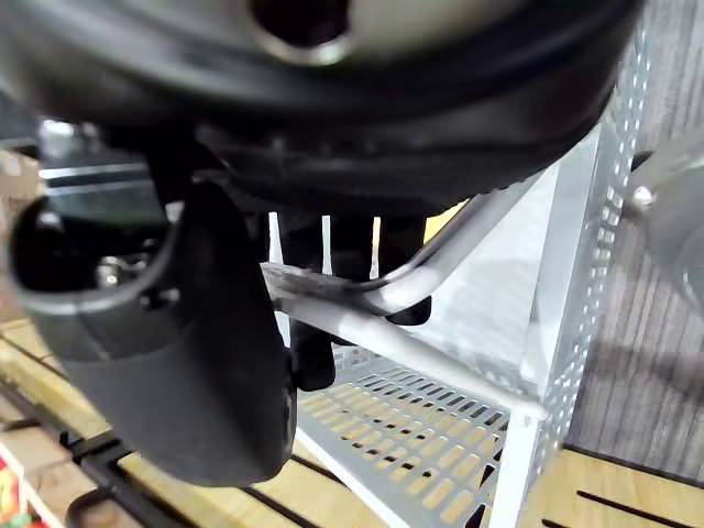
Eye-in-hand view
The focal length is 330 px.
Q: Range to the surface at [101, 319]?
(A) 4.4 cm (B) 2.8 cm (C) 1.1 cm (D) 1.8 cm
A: (A)
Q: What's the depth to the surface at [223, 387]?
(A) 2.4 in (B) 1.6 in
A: (A)
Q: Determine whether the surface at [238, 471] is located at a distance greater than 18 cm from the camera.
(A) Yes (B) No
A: (B)
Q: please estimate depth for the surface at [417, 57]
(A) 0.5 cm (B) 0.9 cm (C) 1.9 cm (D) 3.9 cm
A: (D)
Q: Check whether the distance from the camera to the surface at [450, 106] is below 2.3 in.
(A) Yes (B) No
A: (A)
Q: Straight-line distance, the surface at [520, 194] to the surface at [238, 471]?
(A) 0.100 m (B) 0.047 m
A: (A)
